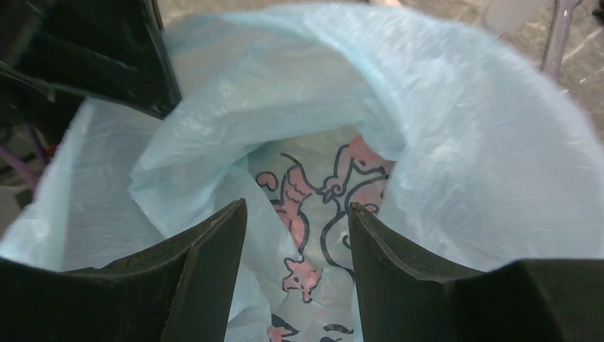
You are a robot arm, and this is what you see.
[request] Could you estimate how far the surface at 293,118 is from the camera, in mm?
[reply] 188 millimeters
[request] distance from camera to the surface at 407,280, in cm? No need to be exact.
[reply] 6 centimeters
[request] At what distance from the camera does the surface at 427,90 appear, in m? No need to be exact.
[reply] 0.13 meters
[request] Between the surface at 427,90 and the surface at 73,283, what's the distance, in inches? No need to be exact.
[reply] 5 inches
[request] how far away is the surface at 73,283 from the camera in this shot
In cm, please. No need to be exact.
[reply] 4 centimeters
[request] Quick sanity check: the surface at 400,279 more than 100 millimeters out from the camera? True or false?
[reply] false
